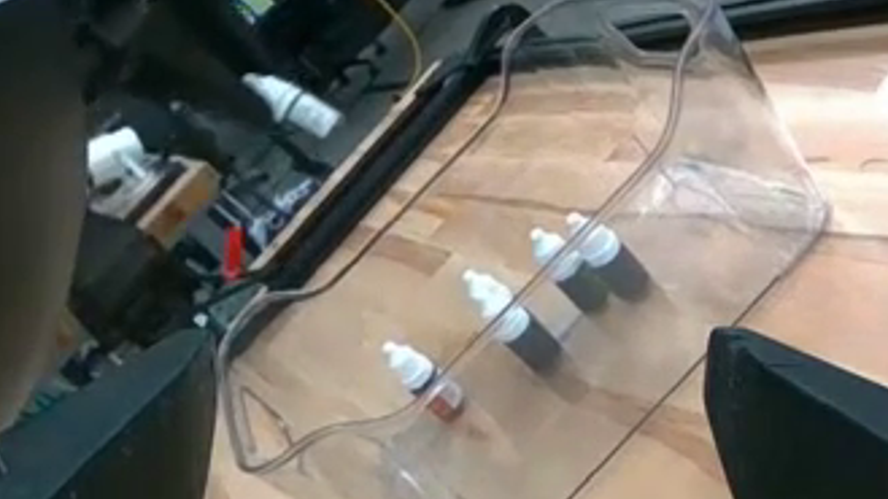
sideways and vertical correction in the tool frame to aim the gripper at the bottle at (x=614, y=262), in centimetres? Right by 8.8cm, then down by 10.2cm.
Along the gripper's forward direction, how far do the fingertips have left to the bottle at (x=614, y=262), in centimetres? Roughly 27.9cm.
